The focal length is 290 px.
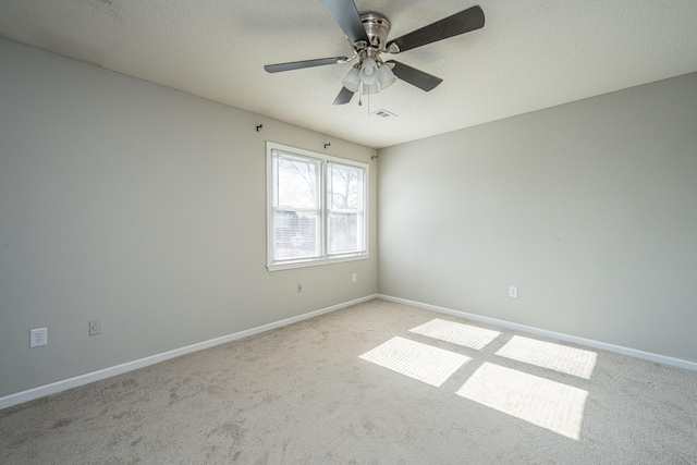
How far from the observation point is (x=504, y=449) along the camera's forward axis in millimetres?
1579

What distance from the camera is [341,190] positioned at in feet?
13.8

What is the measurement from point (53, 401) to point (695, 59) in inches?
204

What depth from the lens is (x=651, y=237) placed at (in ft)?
8.48

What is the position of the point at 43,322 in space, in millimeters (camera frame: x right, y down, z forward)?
(-2150, 636, 2072)

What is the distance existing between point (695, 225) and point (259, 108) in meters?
4.01

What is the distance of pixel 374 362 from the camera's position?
2.58m

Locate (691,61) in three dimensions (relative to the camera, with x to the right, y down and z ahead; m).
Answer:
(2.58, -1.29, 2.21)

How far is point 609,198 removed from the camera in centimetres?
278

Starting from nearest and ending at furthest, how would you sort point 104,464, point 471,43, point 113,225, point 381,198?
1. point 104,464
2. point 471,43
3. point 113,225
4. point 381,198

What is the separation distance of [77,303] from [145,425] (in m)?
1.11

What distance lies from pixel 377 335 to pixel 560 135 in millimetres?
2814

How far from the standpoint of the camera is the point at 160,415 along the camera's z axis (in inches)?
72.8

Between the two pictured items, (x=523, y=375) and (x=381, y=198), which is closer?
(x=523, y=375)

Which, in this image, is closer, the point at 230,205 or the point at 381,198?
the point at 230,205

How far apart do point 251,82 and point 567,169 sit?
316 centimetres

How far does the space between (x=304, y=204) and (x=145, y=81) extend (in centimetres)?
192

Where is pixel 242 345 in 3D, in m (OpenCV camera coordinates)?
(-1.05, 1.12, 2.90)

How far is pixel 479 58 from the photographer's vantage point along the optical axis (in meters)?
2.15

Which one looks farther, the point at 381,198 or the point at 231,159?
the point at 381,198

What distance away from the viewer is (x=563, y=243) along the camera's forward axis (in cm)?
304

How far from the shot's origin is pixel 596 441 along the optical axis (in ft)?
5.33

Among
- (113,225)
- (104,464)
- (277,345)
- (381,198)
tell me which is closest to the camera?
(104,464)
